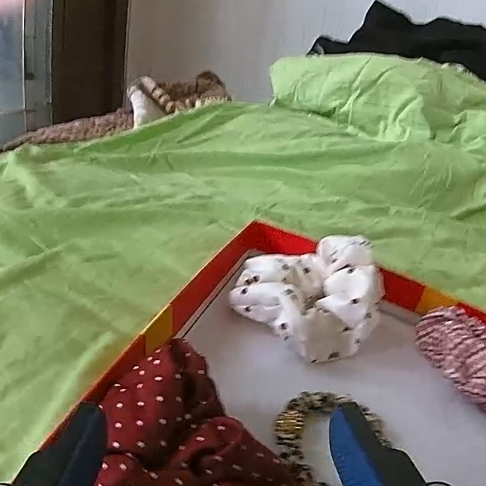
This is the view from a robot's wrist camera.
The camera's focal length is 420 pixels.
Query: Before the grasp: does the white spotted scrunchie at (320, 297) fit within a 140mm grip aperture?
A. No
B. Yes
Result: B
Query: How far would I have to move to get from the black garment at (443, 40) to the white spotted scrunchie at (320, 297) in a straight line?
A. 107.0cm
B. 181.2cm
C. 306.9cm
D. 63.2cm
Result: D
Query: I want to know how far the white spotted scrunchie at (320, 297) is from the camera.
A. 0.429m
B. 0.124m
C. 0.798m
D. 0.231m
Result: D
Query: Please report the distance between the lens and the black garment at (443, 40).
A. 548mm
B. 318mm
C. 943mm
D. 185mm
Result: A
